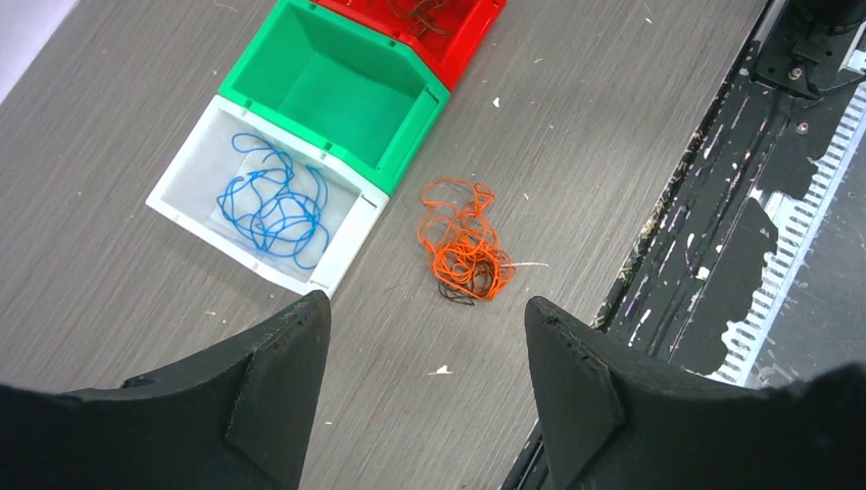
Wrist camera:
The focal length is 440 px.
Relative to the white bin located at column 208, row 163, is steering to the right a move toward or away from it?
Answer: away from
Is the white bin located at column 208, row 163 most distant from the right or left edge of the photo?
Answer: right
